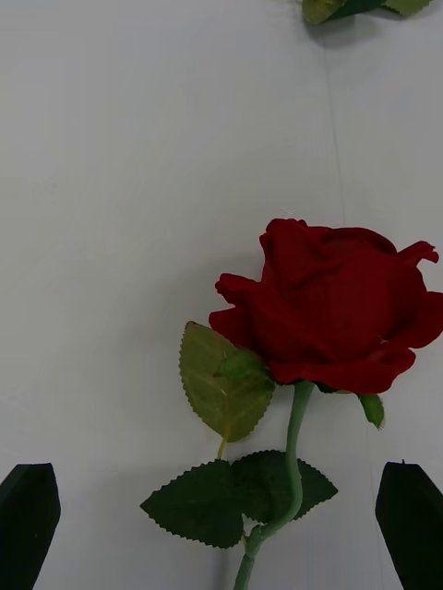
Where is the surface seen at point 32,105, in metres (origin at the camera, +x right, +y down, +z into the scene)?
(-0.088, -0.090, 0.169)

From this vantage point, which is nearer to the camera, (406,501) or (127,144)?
(406,501)

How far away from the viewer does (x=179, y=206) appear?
179 mm

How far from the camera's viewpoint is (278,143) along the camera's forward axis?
0.622 feet

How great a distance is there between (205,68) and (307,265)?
0.130 m

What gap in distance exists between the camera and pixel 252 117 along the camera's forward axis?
188 mm

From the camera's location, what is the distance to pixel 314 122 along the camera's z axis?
0.636 feet

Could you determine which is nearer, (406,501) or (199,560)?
(406,501)

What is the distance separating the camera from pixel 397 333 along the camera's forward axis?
0.124 metres

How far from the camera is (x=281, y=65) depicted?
0.192 metres

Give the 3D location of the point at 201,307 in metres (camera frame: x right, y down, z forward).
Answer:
(-0.009, 0.006, 0.178)

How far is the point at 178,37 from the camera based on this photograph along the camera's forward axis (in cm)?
18.3

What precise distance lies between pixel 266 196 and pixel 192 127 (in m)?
0.051

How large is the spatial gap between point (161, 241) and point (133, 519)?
0.132 m

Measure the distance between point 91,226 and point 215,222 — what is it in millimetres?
59

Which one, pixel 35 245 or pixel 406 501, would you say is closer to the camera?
pixel 406 501

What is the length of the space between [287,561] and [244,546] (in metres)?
0.026

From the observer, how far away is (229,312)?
153 millimetres

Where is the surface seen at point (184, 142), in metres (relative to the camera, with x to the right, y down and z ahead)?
(-0.018, -0.077, 0.181)

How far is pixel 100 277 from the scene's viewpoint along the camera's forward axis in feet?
0.559

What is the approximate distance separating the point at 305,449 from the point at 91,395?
10.9 centimetres
